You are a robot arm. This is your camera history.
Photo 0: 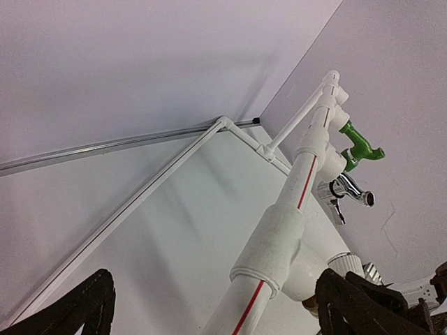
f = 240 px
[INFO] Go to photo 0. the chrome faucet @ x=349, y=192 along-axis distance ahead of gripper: 16 cm
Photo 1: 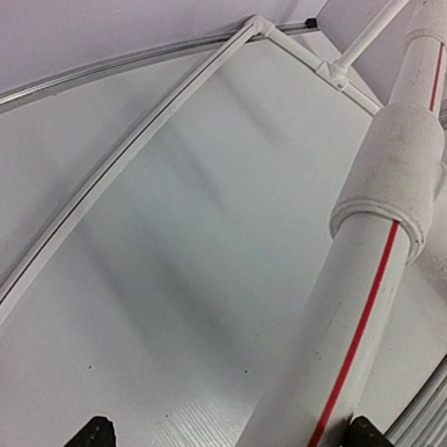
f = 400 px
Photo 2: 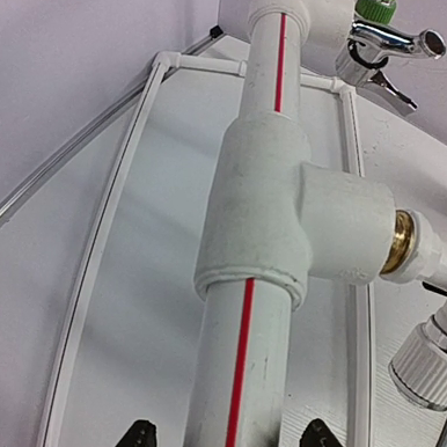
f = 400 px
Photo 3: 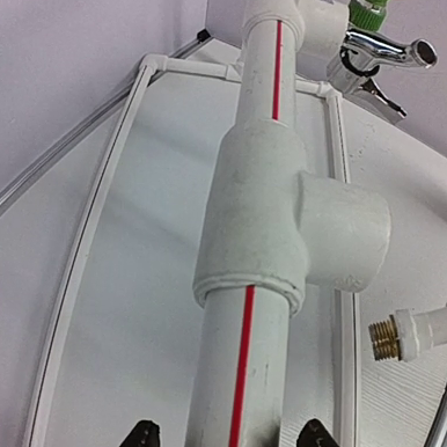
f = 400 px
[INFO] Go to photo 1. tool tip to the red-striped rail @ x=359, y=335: 4 cm
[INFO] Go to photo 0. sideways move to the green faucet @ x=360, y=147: Right 25 cm
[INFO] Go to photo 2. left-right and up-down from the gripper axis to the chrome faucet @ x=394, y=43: Right 10 cm / up 10 cm
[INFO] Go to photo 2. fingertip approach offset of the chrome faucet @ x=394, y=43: 18 cm
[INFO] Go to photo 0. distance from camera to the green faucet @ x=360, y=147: 36 cm
